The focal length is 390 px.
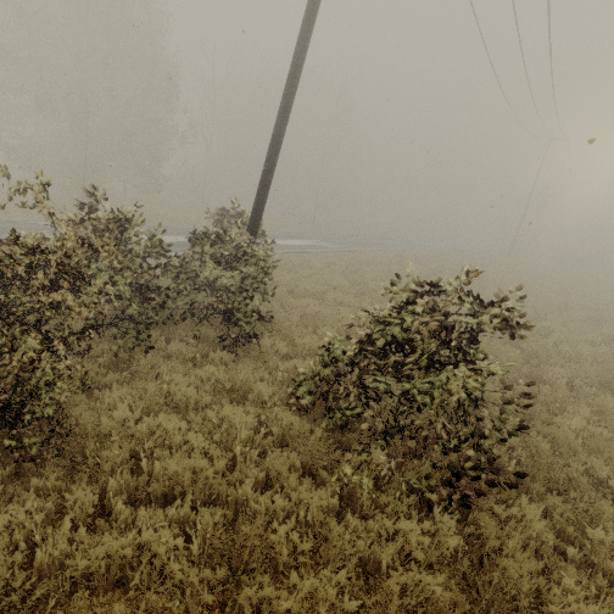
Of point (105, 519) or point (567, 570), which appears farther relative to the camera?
point (567, 570)

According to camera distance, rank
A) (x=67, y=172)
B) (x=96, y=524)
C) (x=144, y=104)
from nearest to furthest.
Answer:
(x=96, y=524), (x=67, y=172), (x=144, y=104)

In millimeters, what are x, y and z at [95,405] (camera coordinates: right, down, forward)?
(-3014, 1398, 5299)

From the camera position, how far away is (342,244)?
29.6 m

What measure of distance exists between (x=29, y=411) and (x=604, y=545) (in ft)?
21.3

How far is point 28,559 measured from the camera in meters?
3.40

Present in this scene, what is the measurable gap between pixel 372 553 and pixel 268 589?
1.63 metres

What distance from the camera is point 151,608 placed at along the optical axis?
3.28 metres

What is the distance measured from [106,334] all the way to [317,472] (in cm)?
488

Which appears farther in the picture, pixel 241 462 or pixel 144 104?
pixel 144 104

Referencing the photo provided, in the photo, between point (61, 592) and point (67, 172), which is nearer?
point (61, 592)

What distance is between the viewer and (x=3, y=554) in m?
3.12

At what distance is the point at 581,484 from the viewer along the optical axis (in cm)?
559

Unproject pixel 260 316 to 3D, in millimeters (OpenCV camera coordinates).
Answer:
(-1084, 218, 8771)

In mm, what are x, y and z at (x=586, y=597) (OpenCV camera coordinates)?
(2929, 3067, 4219)

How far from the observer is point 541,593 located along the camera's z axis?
4337 millimetres

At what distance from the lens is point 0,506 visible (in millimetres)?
3450

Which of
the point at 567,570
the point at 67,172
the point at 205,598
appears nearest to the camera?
the point at 205,598

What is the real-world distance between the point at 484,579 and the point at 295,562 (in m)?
1.86

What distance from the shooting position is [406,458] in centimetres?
562
